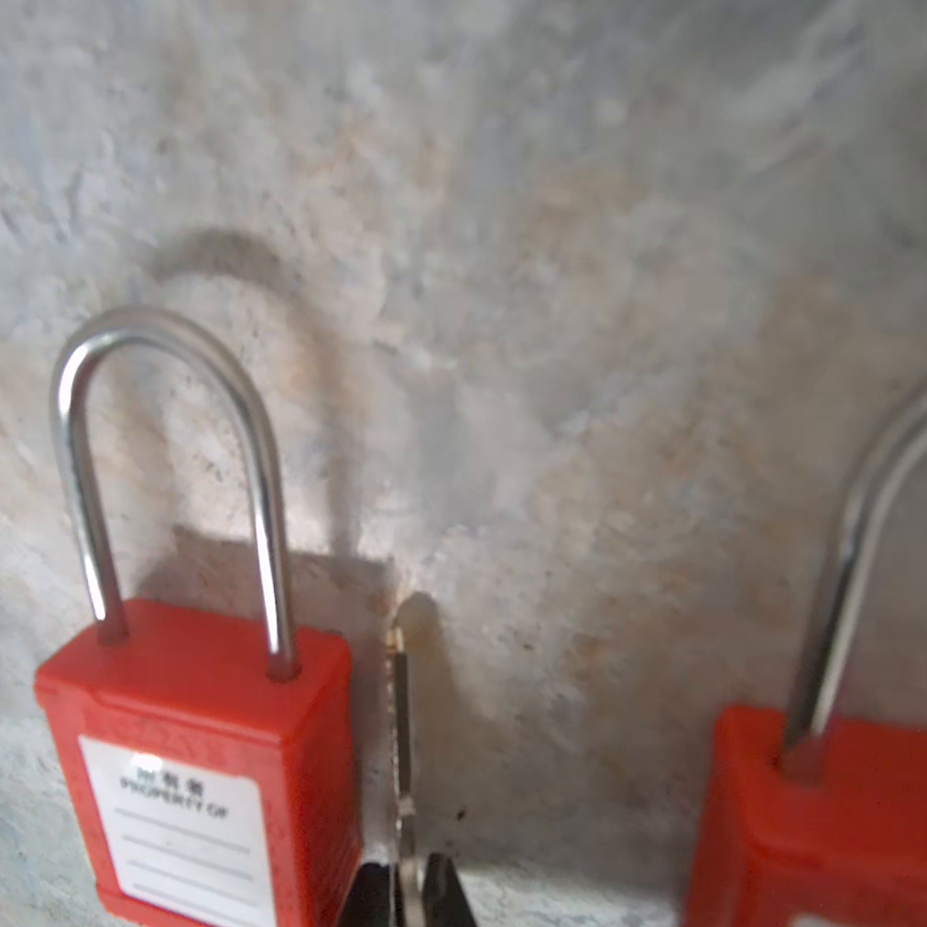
To swap the silver key at (405, 714) and the red padlock at (201, 762), which way should someone at the camera slide the silver key at (405, 714), left or right?
a) right
b) left
b)
To get the red padlock at (201, 762) more centred, should the arm rotate the camera a bit right?
a) yes
b) no
b)
